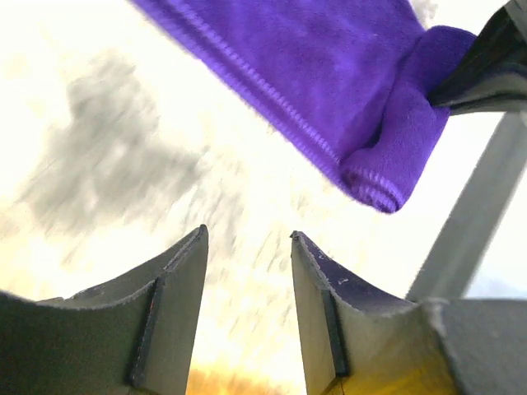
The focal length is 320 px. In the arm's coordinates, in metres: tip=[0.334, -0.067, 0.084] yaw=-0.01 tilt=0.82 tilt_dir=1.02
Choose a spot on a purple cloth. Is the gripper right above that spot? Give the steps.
Purple cloth: at (341, 73)
Spot straight below the gripper: (200, 206)
Error right in the image ≈ 0.110 m
Error up in the image ≈ 0.093 m
Image right, in the arm's axes = (cos(yaw), sin(yaw)) = (cos(-0.01), sin(-0.01)) = (1.000, -0.010)
Image up, in the arm's axes = (-sin(yaw), cos(yaw)) = (0.010, 1.000)
Move = error right × image right + error up × image up = 0.110 × (1.000, -0.010) + 0.093 × (0.010, 1.000) = (0.111, 0.092) m
Goal = tip + move = (0.334, -0.067) + (0.111, 0.092) = (0.445, 0.025) m
Distance to move = √(0.111² + 0.092²) = 0.144 m
Lined up (within 0.02 m)? 0.144 ≥ 0.02, so no
